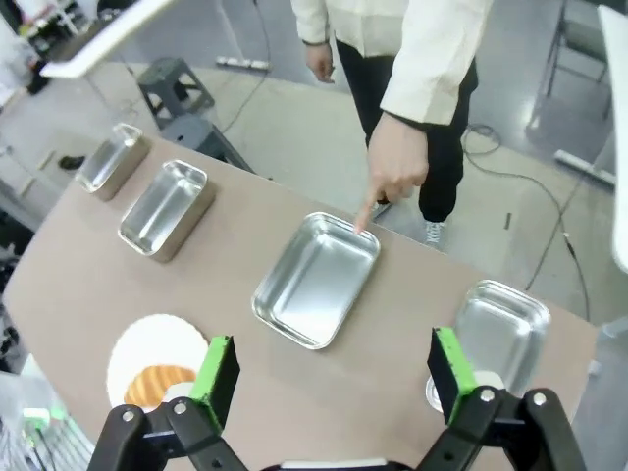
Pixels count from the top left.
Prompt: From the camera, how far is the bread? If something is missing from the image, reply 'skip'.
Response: 0.47 m

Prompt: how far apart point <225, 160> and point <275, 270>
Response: 1.19 m

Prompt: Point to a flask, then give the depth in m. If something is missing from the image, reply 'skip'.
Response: skip

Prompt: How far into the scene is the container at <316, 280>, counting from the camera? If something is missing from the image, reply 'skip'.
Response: 0.54 m

